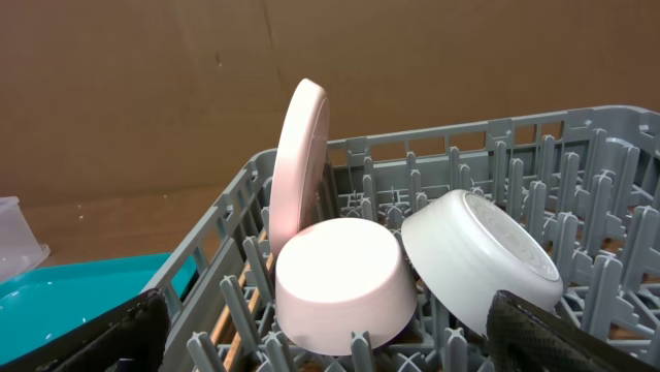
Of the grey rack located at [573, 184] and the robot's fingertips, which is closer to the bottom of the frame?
the robot's fingertips
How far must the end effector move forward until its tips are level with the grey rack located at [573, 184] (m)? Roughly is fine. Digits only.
0.27
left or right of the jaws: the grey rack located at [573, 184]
right
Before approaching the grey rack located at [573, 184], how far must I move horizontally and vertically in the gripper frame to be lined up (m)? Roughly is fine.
right 0.27, down 0.08
